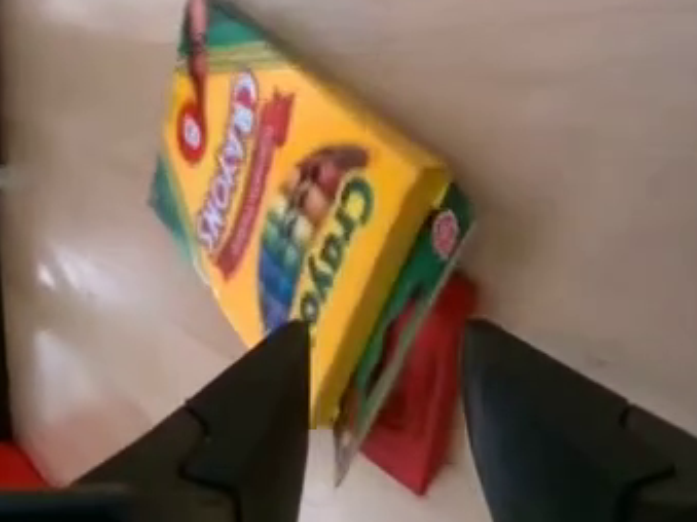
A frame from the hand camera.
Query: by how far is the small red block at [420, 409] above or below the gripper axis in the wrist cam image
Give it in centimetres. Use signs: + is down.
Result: 2.9
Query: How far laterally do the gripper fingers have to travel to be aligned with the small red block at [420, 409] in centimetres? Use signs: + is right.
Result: 0.9
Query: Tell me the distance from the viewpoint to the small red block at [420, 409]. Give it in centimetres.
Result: 14.3
